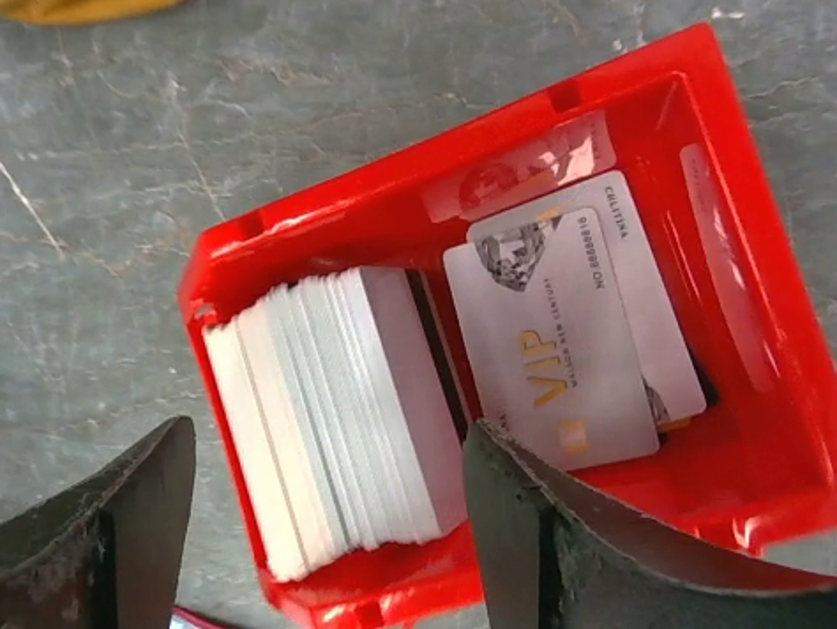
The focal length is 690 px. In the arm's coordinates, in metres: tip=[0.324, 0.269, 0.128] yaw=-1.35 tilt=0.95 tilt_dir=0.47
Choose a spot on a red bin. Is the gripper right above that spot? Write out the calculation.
Red bin: pixel (790, 447)
Going straight down, the gripper lands at: (393, 415)
Error right in the picture ≈ 0.102 m
Error up in the picture ≈ -0.007 m
Picture right, in the arm's axes = (cos(yaw), sin(yaw)) = (cos(-1.35), sin(-1.35)) = (0.219, -0.976)
Picture up, in the arm's axes = (-sin(yaw), cos(yaw)) = (0.976, 0.219)
Move = error right × picture right + error up × picture up = 0.102 × (0.219, -0.976) + (-0.007) × (0.976, 0.219) = (0.016, -0.101) m
Goal = tip + move = (0.324, 0.269) + (0.016, -0.101) = (0.340, 0.168) m
Length of the move = √(0.016² + (-0.101)²) = 0.102 m
Lined up (within 0.02 m)? 0.102 ≥ 0.02, so no
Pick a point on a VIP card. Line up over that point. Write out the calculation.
VIP card: pixel (569, 341)
Going straight down, the gripper lands at: (393, 415)
Error right in the picture ≈ 0.050 m
Error up in the picture ≈ 0.023 m
Picture right, in the arm's axes = (cos(yaw), sin(yaw)) = (cos(-1.35), sin(-1.35)) = (0.219, -0.976)
Picture up, in the arm's axes = (-sin(yaw), cos(yaw)) = (0.976, 0.219)
Move = error right × picture right + error up × picture up = 0.050 × (0.219, -0.976) + 0.023 × (0.976, 0.219) = (0.033, -0.044) m
Goal = tip + move = (0.324, 0.269) + (0.033, -0.044) = (0.357, 0.225) m
Length of the move = √(0.033² + (-0.044)²) = 0.055 m
Lined up already (within 0.02 m)? 0.055 ≥ 0.02, so no
